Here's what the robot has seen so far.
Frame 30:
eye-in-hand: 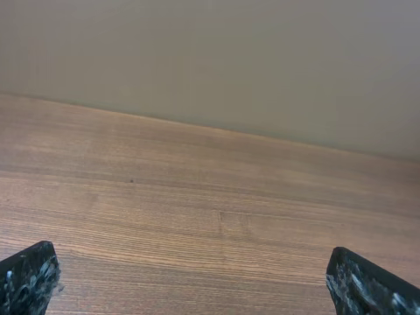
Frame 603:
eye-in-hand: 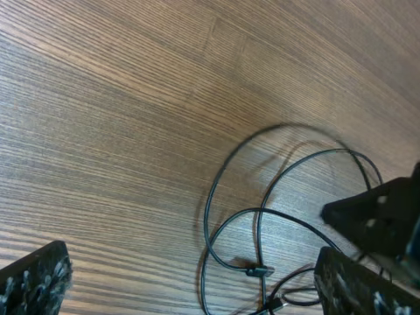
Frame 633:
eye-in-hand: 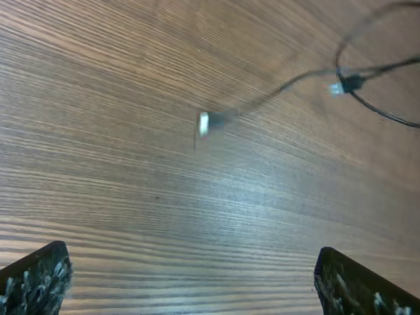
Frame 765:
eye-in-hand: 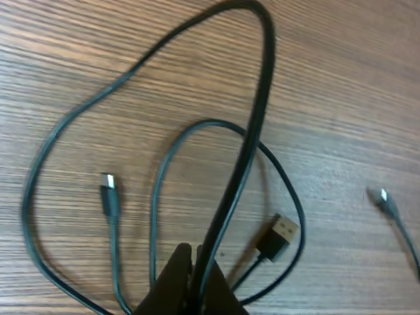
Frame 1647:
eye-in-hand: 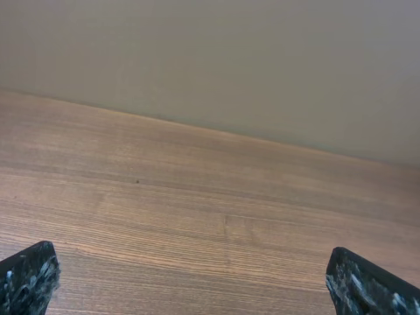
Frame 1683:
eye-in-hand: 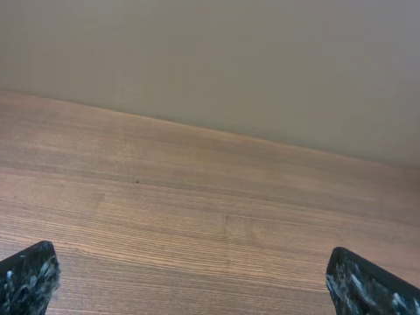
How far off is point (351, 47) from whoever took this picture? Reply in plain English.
Point (351, 47) sits about 57.1cm away.

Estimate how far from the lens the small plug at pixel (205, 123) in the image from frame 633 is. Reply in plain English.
Its depth is about 26.7cm.

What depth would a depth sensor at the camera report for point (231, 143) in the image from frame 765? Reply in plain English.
17.3cm.

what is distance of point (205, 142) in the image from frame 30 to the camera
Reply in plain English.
Depth: 56.1cm.

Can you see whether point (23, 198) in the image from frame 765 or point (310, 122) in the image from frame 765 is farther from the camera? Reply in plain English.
Point (310, 122) in the image from frame 765 is further away.

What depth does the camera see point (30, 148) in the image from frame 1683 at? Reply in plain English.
Maybe 41.6cm.

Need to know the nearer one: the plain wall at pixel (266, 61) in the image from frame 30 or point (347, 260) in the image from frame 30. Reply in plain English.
Point (347, 260) in the image from frame 30.

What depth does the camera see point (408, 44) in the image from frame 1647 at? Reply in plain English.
The depth is 57.3cm.

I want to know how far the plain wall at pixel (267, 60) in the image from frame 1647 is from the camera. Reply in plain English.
I'd estimate 57.8cm.

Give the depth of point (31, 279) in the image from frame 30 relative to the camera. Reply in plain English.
It's about 7.8cm away.

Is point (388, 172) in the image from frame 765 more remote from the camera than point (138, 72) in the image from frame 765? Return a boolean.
true

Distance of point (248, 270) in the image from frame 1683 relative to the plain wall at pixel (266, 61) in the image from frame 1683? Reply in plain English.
About 41.8cm.

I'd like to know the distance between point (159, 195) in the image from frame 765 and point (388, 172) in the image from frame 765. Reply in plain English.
My estimate is 17.4cm.

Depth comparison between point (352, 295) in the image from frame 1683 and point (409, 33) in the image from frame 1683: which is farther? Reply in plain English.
The farther one is point (409, 33) in the image from frame 1683.

